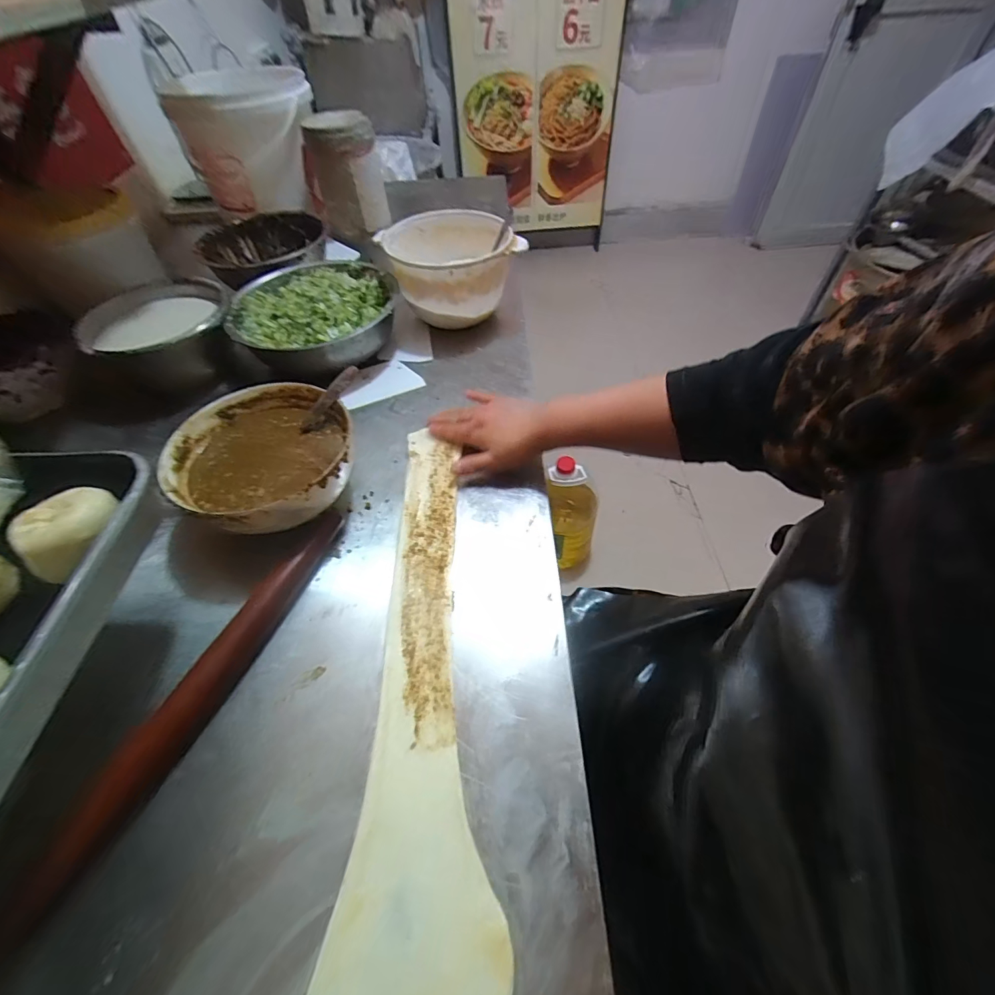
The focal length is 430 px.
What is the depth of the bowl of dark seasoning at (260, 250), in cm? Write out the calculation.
Opposite edges: (205, 265), (322, 222)
True size parallel to the image plane ≈ 22.0 cm
Apparent size = √((322 − 205)² + (265 − 222)²) = 125 px
Distance from the camera = focal length × true size / apparent size = 430 × 22.0 / 125 = 75.7 cm
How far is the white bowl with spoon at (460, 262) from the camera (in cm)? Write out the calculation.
Opposite edges: (376, 243), (527, 243)
True size parallel to the image plane ≈ 23.2 cm
Apparent size = 527 − 376 = 151 px
Distance from the camera = focal length × true size / apparent size = 430 × 23.2 / 151 = 66.1 cm
